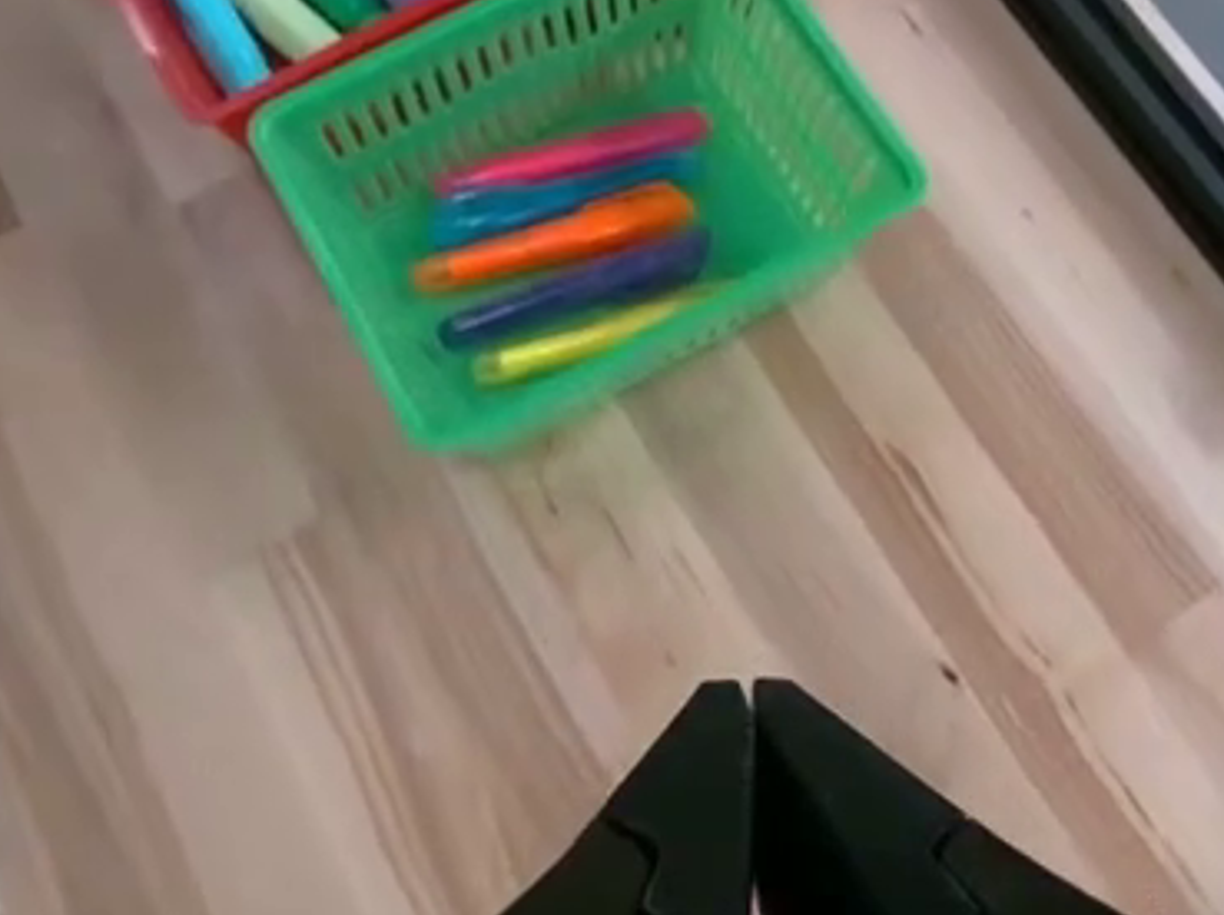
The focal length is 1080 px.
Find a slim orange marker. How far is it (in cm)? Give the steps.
Location: (638, 217)
Endpoints: (420, 286), (688, 197)
Apparent span = √((688 − 420)² + (286 − 197)²) = 282 px
Physical span ≈ 8.7 cm
Depth = focal length × physical span ÷ apparent span = 1080 × 8.7 ÷ 282 = 33.3 cm
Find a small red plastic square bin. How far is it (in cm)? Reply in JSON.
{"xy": [150, 18], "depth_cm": 31.1}
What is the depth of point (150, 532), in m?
0.321
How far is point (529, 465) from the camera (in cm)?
32.5
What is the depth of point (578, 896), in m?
0.063
